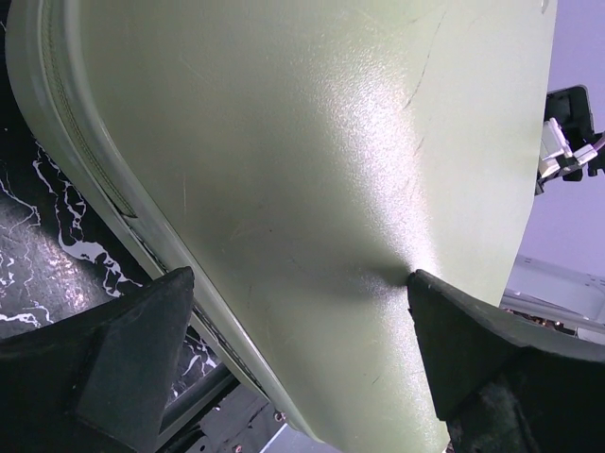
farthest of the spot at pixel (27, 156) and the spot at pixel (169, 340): the spot at pixel (27, 156)
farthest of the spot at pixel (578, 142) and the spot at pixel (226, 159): the spot at pixel (578, 142)
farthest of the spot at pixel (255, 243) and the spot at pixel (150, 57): the spot at pixel (255, 243)
